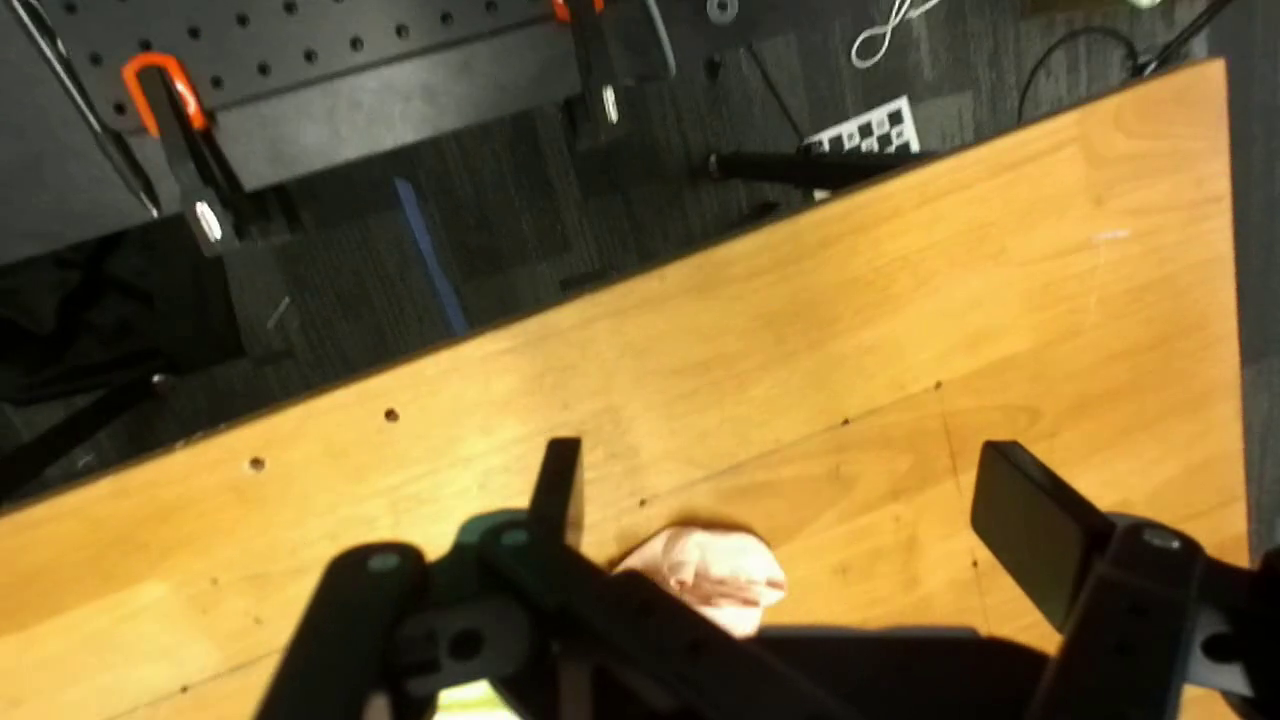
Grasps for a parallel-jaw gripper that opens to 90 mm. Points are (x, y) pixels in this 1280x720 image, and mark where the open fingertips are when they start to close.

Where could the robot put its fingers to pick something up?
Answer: [[163, 166], [231, 150]]

